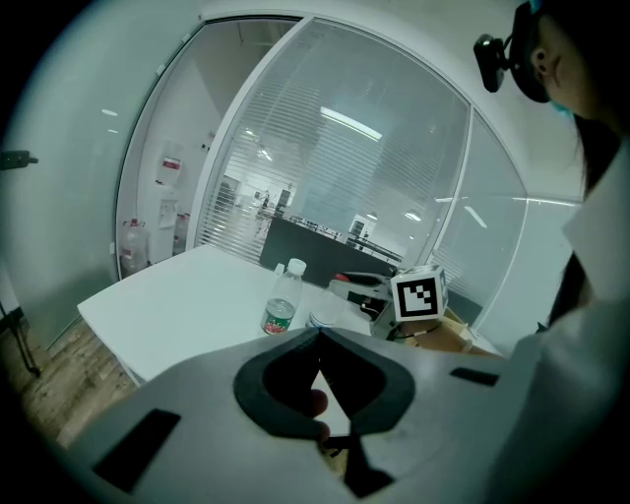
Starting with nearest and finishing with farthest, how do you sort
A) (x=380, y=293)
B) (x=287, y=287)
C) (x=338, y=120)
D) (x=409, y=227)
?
(x=380, y=293) < (x=287, y=287) < (x=338, y=120) < (x=409, y=227)

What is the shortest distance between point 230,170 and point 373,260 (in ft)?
2.722

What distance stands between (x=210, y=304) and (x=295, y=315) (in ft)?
0.868

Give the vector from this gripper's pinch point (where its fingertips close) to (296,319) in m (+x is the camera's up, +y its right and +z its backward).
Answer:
(-0.163, -0.076, -0.344)

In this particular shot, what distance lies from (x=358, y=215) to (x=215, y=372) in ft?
2.478

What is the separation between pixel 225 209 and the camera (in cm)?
64.4

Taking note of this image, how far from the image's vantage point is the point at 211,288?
1.312 feet

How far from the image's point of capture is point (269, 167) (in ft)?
2.046

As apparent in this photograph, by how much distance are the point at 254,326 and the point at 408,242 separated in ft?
2.719

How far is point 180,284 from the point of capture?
344mm

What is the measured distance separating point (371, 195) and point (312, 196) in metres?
0.294

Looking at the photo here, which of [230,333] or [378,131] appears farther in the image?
[378,131]

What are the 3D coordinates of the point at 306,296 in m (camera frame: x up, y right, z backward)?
(-0.186, -0.047, -0.606)

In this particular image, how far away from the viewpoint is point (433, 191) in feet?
2.240

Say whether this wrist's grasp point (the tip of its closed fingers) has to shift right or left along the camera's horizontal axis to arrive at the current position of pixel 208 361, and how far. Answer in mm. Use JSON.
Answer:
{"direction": "left", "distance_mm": 57}

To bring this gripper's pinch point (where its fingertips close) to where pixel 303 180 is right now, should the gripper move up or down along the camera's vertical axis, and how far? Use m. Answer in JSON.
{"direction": "up", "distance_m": 0.393}

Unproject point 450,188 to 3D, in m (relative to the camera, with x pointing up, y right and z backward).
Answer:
(0.387, 0.797, -0.676)

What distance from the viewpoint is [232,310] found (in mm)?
368

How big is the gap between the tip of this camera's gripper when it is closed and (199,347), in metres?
0.312

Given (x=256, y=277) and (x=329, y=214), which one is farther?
(x=329, y=214)

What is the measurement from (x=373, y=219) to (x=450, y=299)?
844mm

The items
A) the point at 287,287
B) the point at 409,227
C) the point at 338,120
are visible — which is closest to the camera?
the point at 287,287

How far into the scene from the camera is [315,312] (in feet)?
0.995

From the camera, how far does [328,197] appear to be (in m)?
0.686

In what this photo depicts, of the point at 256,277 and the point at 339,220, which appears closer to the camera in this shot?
the point at 256,277

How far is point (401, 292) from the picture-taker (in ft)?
0.592

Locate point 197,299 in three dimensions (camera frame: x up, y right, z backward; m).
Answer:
(-0.131, -0.335, -0.336)
